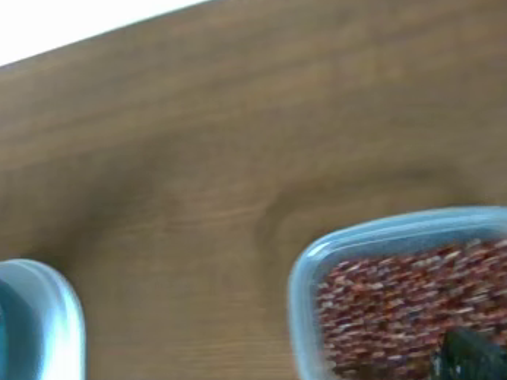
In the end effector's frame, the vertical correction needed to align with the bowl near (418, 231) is 8.5 centimetres down.
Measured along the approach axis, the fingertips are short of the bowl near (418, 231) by 18.3 centimetres.
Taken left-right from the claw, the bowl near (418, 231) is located 12.6 centimetres right.
